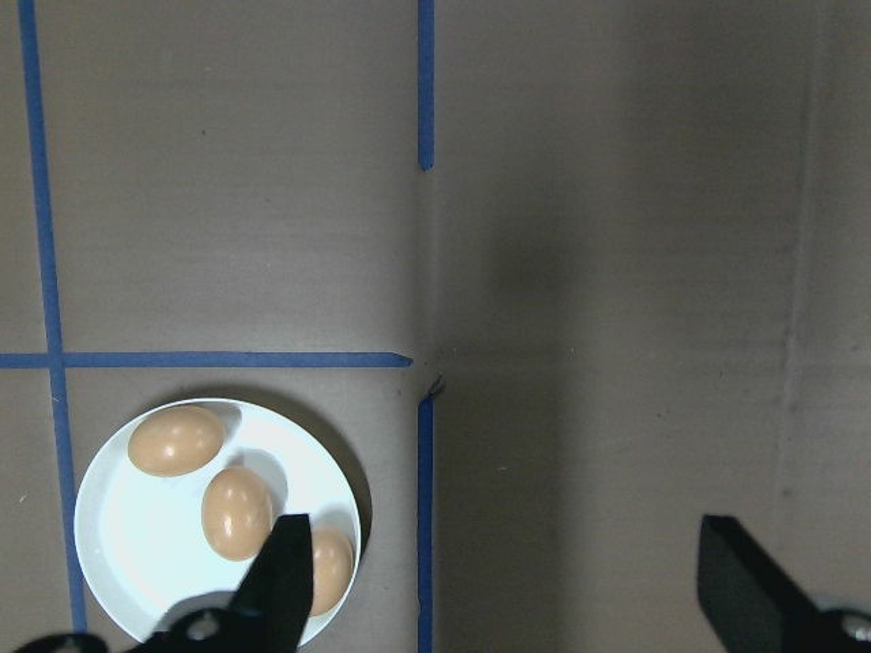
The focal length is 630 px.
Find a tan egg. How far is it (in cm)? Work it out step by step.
Location: (177, 438)
Endpoints: (130, 456), (223, 425)
Apparent span = sqrt((223 - 130)^2 + (456 - 425)^2) = 98 px
Physical span ≈ 5.6 cm
Distance from the camera = focal length * physical span / apparent span = 630 * 5.6 / 98 = 36.0 cm
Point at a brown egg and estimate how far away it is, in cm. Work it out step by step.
Location: (237, 504)
Endpoints: (237, 465), (237, 559)
Apparent span = 559 - 465 = 94 px
Physical span ≈ 5.7 cm
Distance from the camera = focal length * physical span / apparent span = 630 * 5.7 / 94 = 38.2 cm
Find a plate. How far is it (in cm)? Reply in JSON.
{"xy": [146, 557], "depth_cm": 41.7}
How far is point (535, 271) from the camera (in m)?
0.39
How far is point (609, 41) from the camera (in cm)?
37.4
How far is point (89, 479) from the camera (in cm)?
39.9
